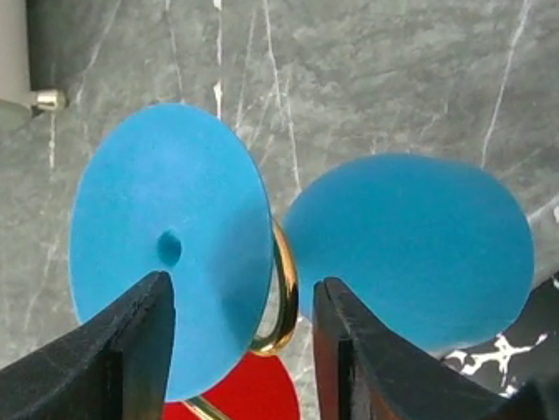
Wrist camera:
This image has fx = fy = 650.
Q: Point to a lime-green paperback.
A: lime-green paperback not visible
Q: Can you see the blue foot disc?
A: yes
